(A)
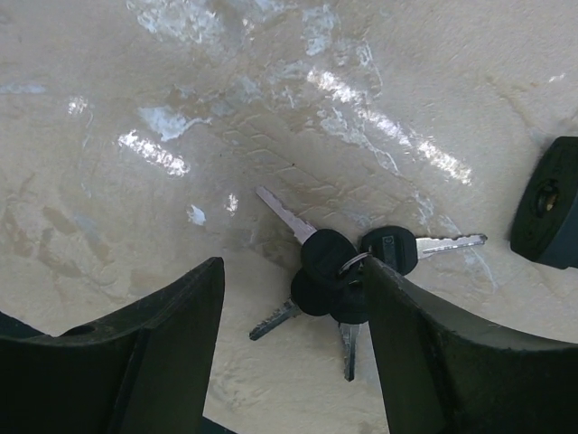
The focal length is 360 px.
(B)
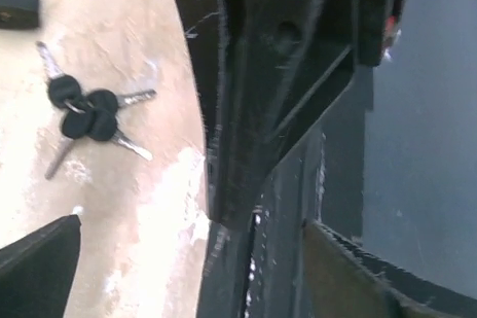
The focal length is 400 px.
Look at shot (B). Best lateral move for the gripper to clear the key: right.
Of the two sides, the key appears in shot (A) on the right.
